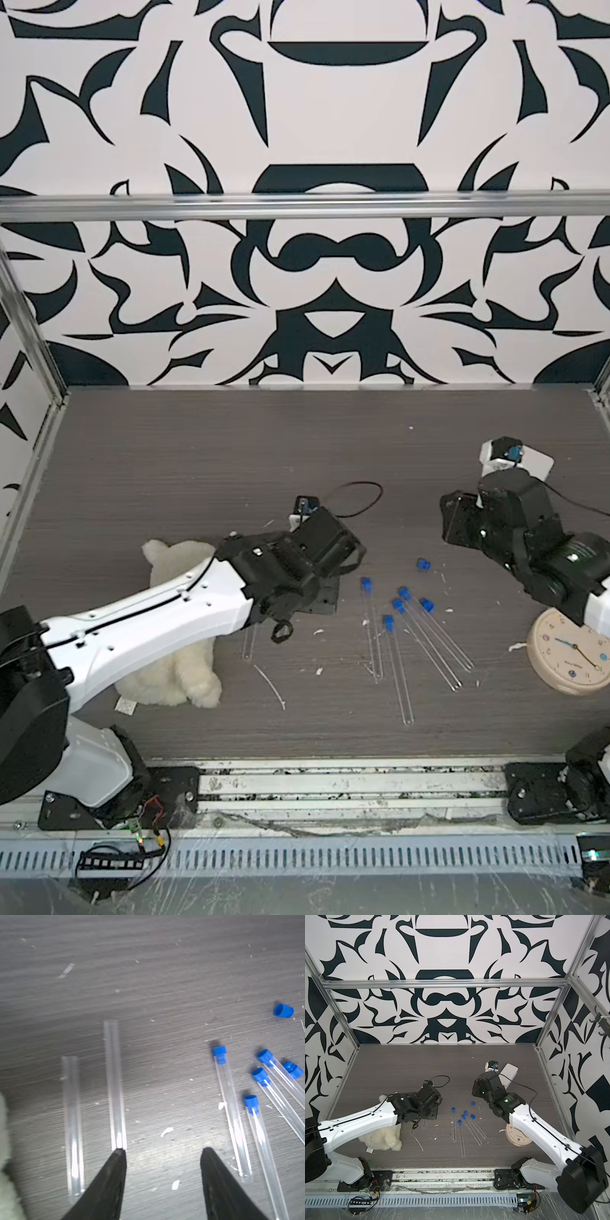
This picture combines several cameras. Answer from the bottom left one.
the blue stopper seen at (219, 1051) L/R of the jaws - right
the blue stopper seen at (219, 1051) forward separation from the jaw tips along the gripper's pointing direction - 0.123 m
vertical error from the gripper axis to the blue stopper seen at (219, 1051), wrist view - up 0.008 m
